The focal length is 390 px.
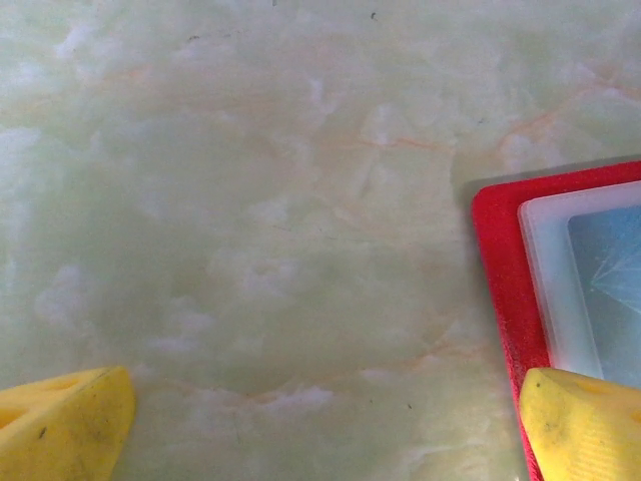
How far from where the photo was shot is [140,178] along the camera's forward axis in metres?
0.102

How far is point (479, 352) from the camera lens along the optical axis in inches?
4.10

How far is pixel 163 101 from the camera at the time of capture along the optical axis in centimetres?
10.5

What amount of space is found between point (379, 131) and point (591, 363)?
3.28 inches

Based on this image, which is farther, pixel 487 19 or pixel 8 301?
pixel 487 19

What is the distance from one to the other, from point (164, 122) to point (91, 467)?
0.081 m

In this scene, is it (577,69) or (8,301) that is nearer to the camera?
(8,301)

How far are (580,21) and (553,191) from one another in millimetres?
57

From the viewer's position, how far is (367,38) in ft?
0.368

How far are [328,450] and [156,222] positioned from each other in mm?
72

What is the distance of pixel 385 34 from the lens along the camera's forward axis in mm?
113

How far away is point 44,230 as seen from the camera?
0.098m

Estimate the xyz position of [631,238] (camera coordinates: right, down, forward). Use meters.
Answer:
(0.081, 0.000, 0.102)

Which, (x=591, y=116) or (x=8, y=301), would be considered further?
(x=591, y=116)

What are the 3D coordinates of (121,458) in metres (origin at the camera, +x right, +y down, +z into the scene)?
(-0.048, 0.052, 0.093)

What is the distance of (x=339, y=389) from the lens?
0.100 metres

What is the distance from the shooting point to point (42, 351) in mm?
95

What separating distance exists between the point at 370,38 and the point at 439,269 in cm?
6.8

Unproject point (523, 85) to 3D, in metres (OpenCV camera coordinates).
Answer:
(0.060, -0.045, 0.115)

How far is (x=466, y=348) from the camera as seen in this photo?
104 mm

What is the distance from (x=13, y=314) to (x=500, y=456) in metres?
0.128
